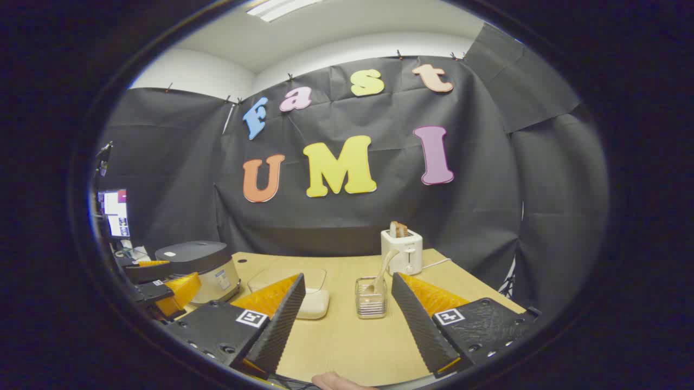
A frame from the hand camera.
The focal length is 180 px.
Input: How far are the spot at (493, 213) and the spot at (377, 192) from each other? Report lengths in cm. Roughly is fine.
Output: 58 centimeters
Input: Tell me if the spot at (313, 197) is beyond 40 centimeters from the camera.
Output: yes
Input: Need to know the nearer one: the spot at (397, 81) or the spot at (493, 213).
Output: the spot at (493, 213)
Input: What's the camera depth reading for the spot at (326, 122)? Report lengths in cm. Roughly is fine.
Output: 85 centimeters
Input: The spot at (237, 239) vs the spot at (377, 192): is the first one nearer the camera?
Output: no
